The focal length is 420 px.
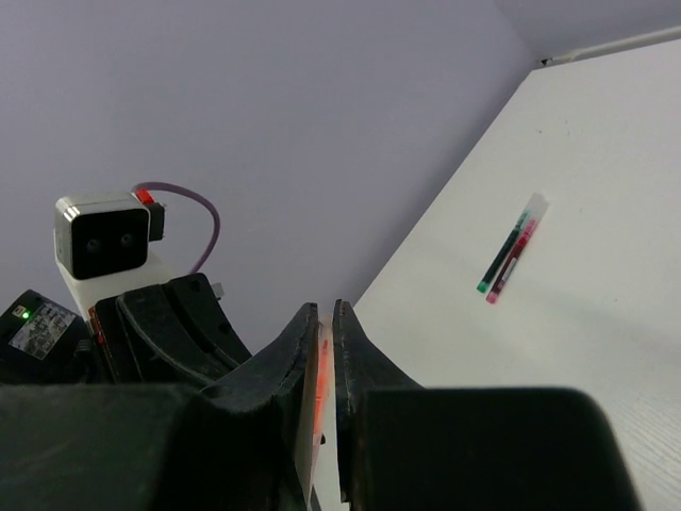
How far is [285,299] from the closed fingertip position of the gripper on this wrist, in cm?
57.6

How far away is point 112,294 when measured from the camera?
0.760 feet

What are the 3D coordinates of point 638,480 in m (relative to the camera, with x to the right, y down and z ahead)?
(0.197, 0.147, 0.276)

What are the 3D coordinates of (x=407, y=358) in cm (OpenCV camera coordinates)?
(8.0, 12.5, 52.6)

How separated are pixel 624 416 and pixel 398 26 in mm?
595

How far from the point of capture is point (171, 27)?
56.0 centimetres

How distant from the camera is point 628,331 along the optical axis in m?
0.337

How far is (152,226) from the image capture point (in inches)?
9.75

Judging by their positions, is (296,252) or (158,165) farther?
(296,252)

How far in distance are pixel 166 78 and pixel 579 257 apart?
0.561 meters

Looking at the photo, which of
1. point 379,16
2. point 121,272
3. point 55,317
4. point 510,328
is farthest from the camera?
point 379,16

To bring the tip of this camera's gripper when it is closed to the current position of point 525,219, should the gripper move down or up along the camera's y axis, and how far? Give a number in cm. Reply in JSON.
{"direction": "up", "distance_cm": 6.5}

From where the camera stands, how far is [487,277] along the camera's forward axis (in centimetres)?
49.8

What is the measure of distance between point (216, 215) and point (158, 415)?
0.641 meters

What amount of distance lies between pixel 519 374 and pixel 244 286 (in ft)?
1.468

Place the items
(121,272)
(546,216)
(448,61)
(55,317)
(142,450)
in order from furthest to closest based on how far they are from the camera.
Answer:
(448,61), (546,216), (55,317), (121,272), (142,450)

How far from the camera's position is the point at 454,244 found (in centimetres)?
58.8

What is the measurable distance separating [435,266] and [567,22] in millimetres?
419

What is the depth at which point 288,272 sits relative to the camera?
27.71 inches

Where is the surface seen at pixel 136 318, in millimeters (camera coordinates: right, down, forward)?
(-106, 31, 214)

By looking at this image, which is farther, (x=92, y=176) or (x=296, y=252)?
(x=296, y=252)

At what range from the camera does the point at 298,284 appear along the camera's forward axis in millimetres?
715

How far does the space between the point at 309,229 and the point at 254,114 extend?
195 millimetres

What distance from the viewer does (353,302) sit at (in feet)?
2.461

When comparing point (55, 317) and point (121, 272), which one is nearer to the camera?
point (121, 272)

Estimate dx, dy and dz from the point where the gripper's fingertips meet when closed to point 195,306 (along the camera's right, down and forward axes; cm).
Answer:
(-7.7, 0.7, 8.4)

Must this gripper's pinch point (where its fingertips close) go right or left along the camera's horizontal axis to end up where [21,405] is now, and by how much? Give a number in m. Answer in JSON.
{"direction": "left", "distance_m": 0.020}
